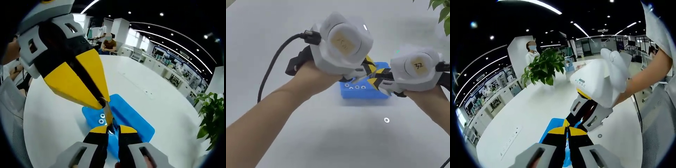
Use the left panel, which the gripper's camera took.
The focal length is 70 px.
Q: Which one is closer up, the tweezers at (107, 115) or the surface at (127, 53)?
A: the tweezers at (107, 115)
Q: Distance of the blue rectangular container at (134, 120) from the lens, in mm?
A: 203 millimeters
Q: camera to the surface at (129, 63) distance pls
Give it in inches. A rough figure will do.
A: 30 inches
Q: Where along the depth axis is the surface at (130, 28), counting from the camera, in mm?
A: 3533 millimeters
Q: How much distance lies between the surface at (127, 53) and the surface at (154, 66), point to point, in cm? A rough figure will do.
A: 130 centimeters
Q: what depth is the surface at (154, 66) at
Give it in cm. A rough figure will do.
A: 213 centimeters
